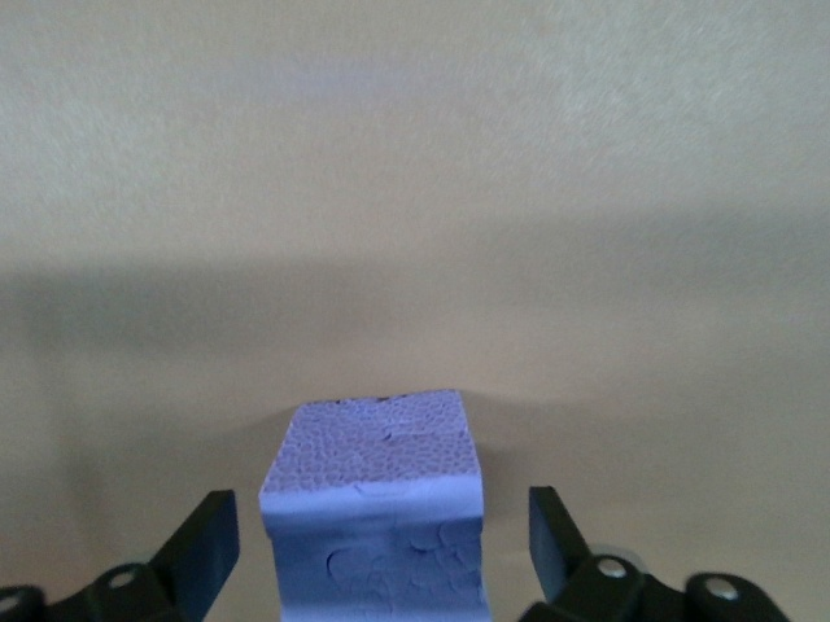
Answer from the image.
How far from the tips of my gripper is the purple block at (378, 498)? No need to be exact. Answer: Around 4 centimetres, I'd say.
